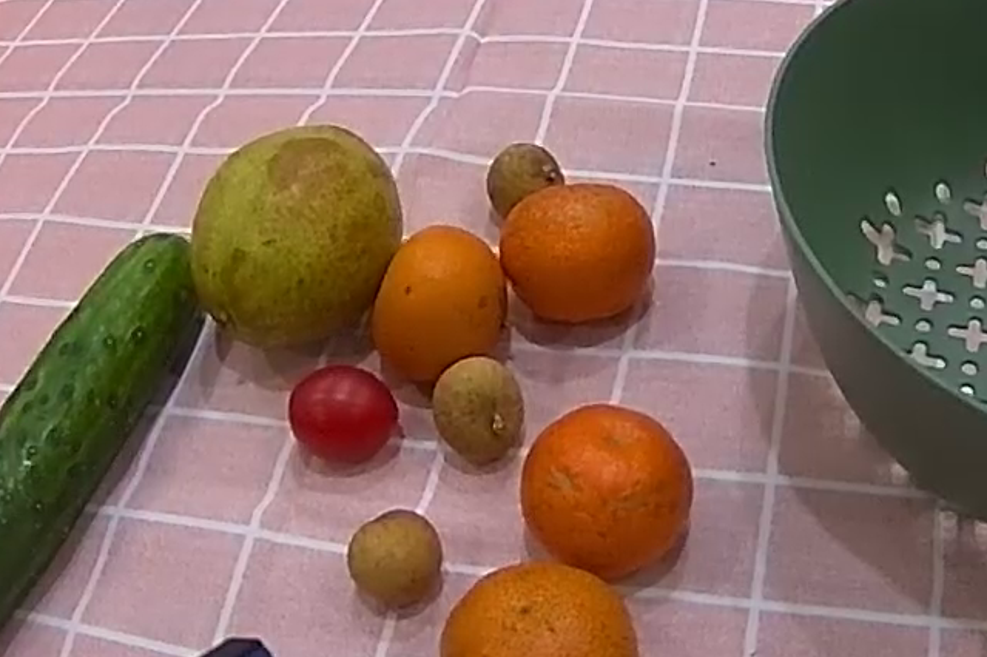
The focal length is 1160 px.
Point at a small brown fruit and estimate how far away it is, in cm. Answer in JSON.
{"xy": [480, 407], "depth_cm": 31.0}
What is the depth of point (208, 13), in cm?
47.7
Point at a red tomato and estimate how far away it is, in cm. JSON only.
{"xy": [343, 415], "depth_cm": 31.1}
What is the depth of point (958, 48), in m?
0.35
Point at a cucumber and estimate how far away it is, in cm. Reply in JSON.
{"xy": [111, 360], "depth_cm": 31.5}
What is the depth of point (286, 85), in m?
0.44
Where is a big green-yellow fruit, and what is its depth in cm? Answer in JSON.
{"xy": [299, 227], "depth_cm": 31.1}
